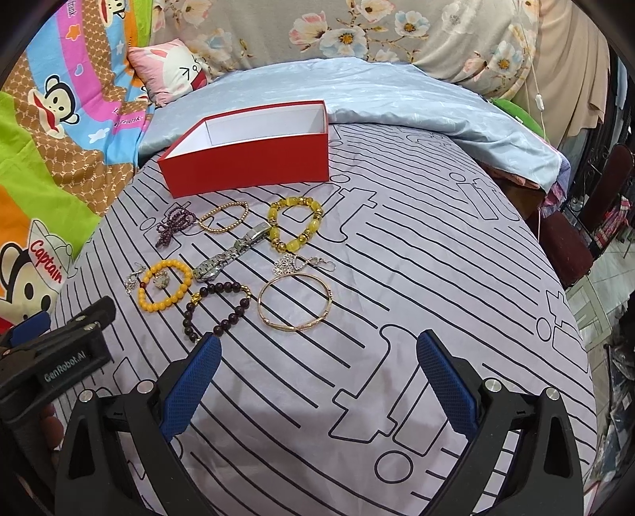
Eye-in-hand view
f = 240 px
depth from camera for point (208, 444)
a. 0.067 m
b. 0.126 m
b
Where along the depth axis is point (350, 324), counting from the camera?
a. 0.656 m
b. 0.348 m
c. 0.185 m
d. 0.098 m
c
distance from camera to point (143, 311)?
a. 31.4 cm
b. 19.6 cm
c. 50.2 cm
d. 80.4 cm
b
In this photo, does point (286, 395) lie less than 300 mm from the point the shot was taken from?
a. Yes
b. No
a
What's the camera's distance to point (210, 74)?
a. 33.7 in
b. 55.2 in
a
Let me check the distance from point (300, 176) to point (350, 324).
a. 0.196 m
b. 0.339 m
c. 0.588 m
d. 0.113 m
a
